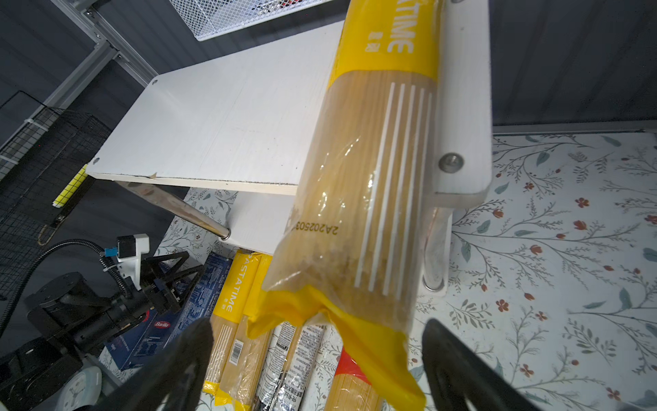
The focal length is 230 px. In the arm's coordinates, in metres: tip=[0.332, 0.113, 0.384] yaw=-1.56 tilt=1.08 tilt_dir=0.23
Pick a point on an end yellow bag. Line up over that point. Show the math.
End yellow bag: pixel (368, 172)
Spot straight below the gripper: (320, 333)
Offset right in the image ≈ 0.029 m
Offset up in the image ≈ 0.062 m
Image right, in the arm's axes = (cos(yaw), sin(yaw)) = (cos(-1.56), sin(-1.56)) = (0.011, -1.000)
Image up, in the arm's axes = (-sin(yaw), cos(yaw)) = (1.000, 0.011)
Move = offset right · image right + offset up · image up = 0.029 · (0.011, -1.000) + 0.062 · (1.000, 0.011) = (0.062, -0.028) m
New position = tip + move = (0.332, 0.113) + (0.062, -0.028) = (0.394, 0.085) m
Length of the move = √(0.062² + (-0.028)²) = 0.068 m
Lined up already (within 0.02 m)? 0.068 ≥ 0.02, so no
